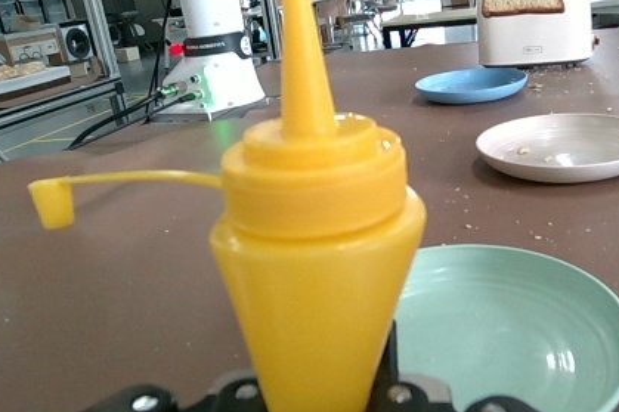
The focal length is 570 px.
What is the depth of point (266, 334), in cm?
10.5
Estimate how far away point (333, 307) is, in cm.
10.1
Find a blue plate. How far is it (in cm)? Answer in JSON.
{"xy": [451, 89], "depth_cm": 103.5}
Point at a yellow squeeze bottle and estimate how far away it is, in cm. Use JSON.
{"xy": [319, 226], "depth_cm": 9.7}
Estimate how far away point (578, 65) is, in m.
1.154
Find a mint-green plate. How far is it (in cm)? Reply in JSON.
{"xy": [497, 319], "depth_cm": 36.8}
